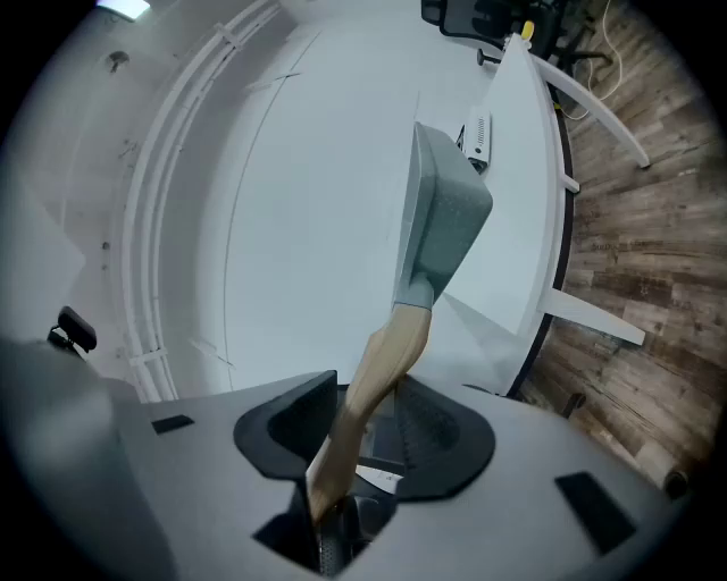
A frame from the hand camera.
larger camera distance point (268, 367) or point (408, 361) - Point (268, 367)
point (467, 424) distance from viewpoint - 4.7 cm
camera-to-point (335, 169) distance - 35.4 cm
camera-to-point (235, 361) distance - 37.4 cm
